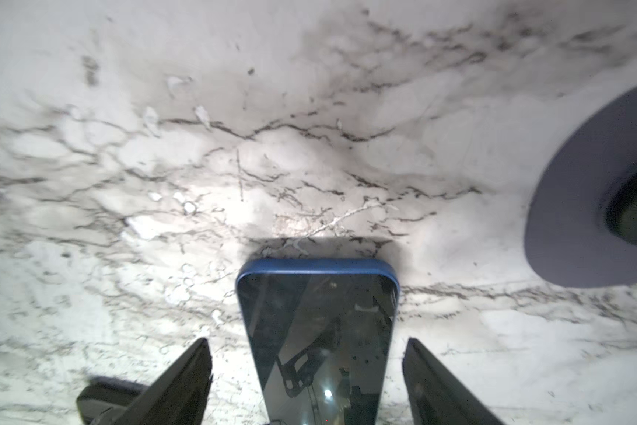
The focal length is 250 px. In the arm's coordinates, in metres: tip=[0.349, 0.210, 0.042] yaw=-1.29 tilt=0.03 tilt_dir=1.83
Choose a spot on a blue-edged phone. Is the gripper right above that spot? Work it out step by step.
Blue-edged phone: pixel (318, 307)
Going straight down, the gripper lands at: (313, 307)
Gap right in the image ≈ 0.003 m
Gap up in the image ≈ 0.000 m
Image right, in the arm's axes = (cos(yaw), sin(yaw)) = (cos(-1.29), sin(-1.29)) = (0.277, -0.961)
Image up, in the arm's axes = (-sin(yaw), cos(yaw)) = (0.961, 0.277)
Move = gap right × image right + gap up × image up = 0.003 × (0.277, -0.961) + 0.000 × (0.961, 0.277) = (0.001, -0.003) m
New position = tip + move = (0.349, 0.210) + (0.001, -0.003) = (0.350, 0.207) m
Length of the move = √(0.001² + (-0.003)²) = 0.003 m
Lined up (within 0.02 m)? 0.003 < 0.02, so yes
